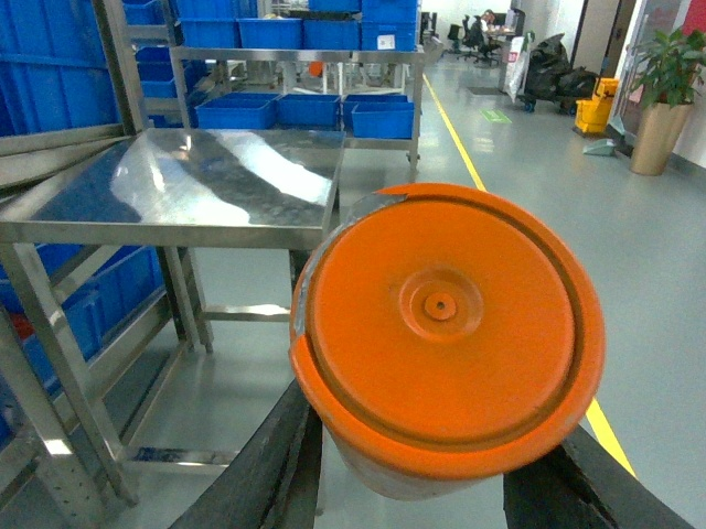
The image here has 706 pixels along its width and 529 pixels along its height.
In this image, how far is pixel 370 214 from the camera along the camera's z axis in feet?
0.228

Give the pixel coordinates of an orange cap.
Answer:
(447, 332)

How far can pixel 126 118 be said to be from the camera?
1128mm

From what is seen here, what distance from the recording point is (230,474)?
0.067m

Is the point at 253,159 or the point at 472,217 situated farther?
the point at 253,159

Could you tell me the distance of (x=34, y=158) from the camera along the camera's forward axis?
2.698ft

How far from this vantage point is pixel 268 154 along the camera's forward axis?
3.301ft

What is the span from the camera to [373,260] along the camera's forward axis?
0.068m

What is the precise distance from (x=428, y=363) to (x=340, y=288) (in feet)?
0.056

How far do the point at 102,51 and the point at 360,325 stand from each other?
1.320 metres

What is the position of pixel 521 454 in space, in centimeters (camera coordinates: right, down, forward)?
(2.2, 2.5, 6.0)

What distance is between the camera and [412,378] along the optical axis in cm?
6.4

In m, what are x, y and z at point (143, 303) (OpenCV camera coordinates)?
(-0.686, 0.092, 1.404)

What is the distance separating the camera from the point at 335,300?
0.066 meters

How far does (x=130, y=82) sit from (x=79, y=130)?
0.628ft

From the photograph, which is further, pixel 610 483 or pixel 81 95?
pixel 81 95

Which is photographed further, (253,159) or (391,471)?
(253,159)
